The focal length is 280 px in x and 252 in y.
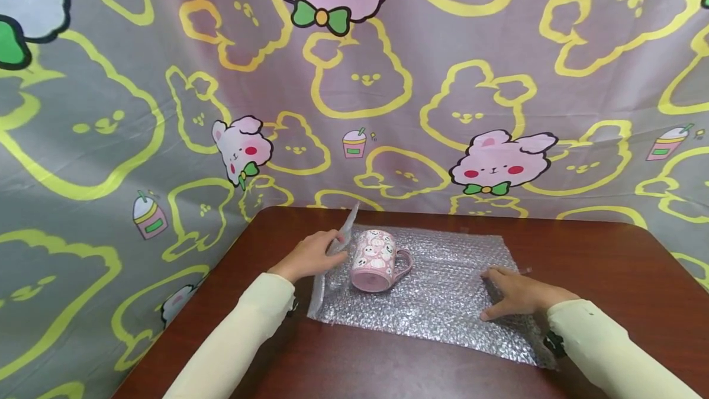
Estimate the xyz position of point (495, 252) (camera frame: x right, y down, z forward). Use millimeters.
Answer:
(317, 133, 620)

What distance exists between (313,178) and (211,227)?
0.279m

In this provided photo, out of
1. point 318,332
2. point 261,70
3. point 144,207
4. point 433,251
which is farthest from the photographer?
point 433,251

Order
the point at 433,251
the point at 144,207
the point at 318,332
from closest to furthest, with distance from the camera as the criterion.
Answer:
1. the point at 144,207
2. the point at 318,332
3. the point at 433,251

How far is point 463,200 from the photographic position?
2.279 ft

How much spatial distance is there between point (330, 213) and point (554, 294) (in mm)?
640

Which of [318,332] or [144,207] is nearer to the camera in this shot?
[144,207]

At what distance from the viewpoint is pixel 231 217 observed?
0.691 m

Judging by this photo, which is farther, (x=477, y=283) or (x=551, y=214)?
(x=551, y=214)

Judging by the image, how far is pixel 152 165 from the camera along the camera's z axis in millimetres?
436

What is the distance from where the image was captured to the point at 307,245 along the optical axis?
50.0cm

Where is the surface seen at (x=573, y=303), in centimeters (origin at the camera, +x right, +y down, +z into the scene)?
(29.7, 15.6, 37.0)

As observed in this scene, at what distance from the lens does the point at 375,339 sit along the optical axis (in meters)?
0.491

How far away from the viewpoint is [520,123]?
0.514m

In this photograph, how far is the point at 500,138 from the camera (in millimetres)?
541

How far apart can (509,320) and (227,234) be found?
63.6 cm

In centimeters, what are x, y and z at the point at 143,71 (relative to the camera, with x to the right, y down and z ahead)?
(-31.5, -21.1, 42.4)

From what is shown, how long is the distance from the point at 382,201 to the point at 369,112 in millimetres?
283

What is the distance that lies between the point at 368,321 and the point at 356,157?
0.390m

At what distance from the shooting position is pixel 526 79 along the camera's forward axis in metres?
0.458

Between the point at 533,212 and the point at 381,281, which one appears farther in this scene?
the point at 533,212

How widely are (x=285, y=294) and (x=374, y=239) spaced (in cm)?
22.3

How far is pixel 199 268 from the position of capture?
610 millimetres
